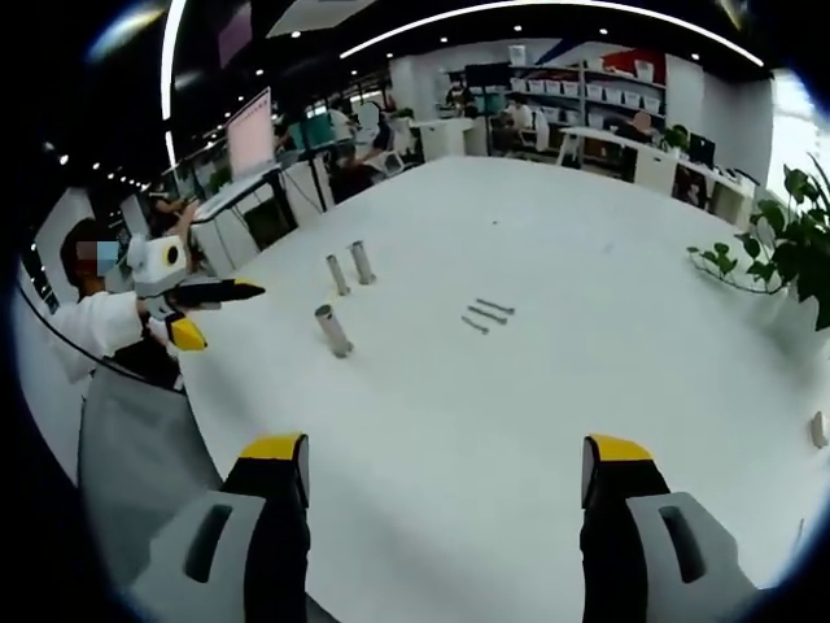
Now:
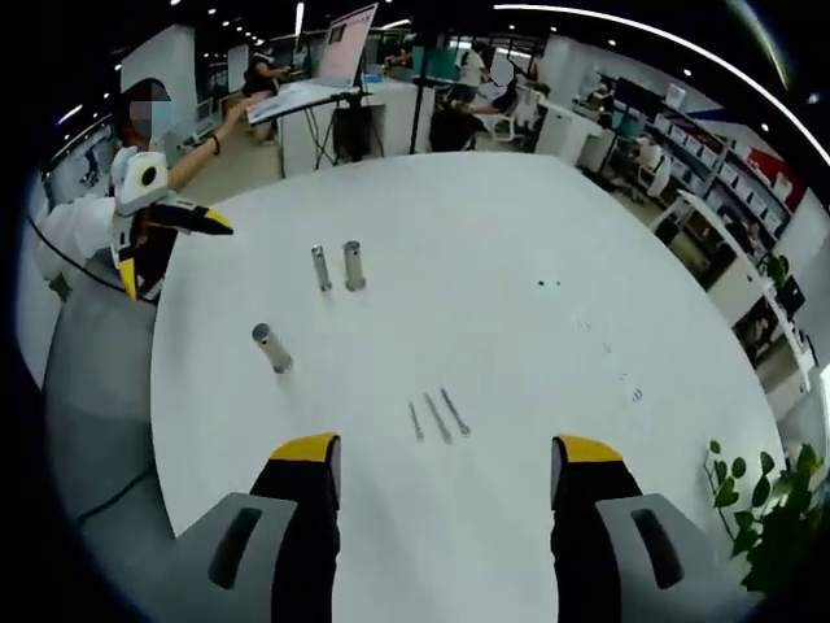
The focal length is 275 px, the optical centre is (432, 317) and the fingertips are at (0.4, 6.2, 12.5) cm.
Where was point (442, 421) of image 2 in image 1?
[490, 314]
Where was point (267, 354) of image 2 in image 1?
[329, 342]
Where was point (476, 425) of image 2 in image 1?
[517, 304]
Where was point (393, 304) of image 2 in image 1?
[404, 276]
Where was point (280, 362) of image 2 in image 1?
[341, 347]
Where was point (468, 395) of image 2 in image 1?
[499, 292]
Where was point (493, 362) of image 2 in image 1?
[498, 272]
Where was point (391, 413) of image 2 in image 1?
[452, 328]
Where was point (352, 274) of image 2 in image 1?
[363, 270]
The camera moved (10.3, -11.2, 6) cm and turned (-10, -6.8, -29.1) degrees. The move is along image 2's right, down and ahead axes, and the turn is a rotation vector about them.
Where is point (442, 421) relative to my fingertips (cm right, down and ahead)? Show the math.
In image 1: (490, 314)
Lens distortion: small
Corrected for the turn = (490, 314) rotated by (10, 6.8, 29.1) degrees = (530, 305)
Disparity in y = 305 - 421 = -116 px
Pixels from centre = 305 - 317 = -12 px
Depth = (focal length · move down - pixels from centre · move ahead) / disparity = (275 · (-11.2) - (-12) · 6) / (-116) = (-3080 - (-72)) / (-116) = -3008 / (-116) = 25.9 cm
Right of the camera ≈ 1.0 cm
Down from the camera ≈ 10.3 cm
Offset = (right, down, depth) - fingertips = (1.0, 10.3, 25.9) - (0.4, 6.2, 12.5) = (0.6, 4.1, 13.4) cm
Would the fingertips close on that exact spot? no
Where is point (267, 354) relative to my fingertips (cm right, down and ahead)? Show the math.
In image 1: (329, 342)
Lens distortion: too large to triangulate
Depth by eye ≈ 23.2 cm
Right of the camera ≈ -16.1 cm
Down from the camera ≈ 3.6 cm
Offset = (right, down, depth) - fingertips = (-16.1, 3.6, 23.2) - (0.4, 6.2, 12.5) = (-16.5, -2.6, 10.7) cm
Would the fingertips close on that exact spot? no
